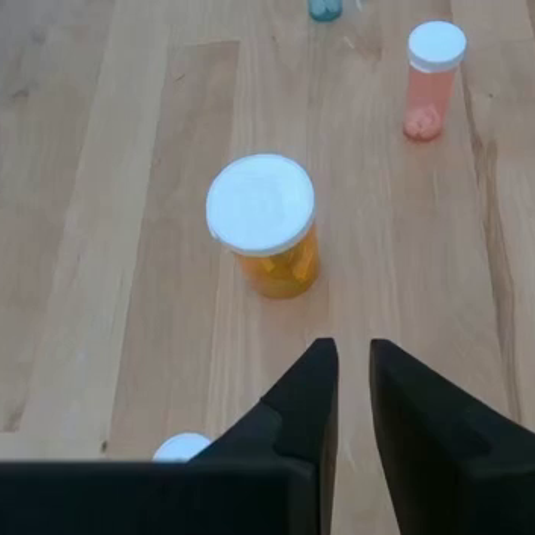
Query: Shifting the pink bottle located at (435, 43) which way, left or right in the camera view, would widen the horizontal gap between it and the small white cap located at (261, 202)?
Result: Right.
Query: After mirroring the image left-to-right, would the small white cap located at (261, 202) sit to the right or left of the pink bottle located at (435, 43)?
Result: Right.
